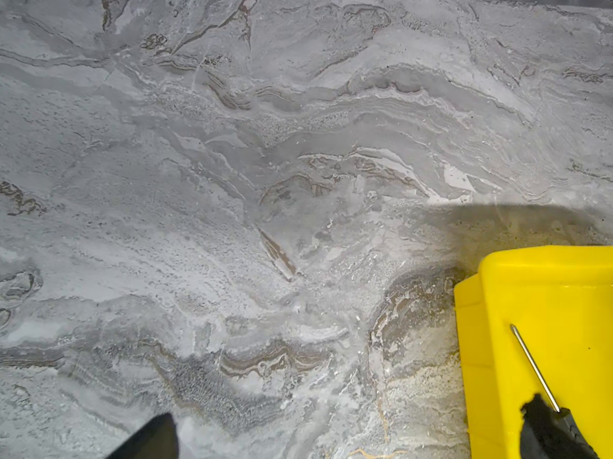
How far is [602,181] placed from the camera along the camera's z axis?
0.33 m

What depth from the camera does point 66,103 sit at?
0.37m

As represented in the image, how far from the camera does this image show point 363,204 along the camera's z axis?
32.8 cm

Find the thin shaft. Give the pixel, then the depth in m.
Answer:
(533, 364), 0.273 m

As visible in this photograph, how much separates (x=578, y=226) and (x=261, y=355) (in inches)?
12.59

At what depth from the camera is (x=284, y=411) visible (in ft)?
0.92

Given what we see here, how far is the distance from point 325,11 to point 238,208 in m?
0.23

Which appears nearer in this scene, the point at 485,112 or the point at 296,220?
the point at 296,220

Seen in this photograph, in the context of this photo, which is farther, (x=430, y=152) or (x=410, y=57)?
(x=410, y=57)

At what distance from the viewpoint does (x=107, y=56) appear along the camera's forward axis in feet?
1.26

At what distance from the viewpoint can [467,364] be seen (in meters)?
0.26

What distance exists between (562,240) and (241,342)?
1.012 ft

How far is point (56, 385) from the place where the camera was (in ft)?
0.97

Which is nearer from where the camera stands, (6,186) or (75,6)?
(6,186)

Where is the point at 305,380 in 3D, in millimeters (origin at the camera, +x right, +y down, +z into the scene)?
(1, 115, 285)

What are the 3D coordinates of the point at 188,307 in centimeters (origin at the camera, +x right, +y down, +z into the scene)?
(-9.5, 6.1, 30.7)

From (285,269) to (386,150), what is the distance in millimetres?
147

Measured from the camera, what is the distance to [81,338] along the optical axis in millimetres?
304
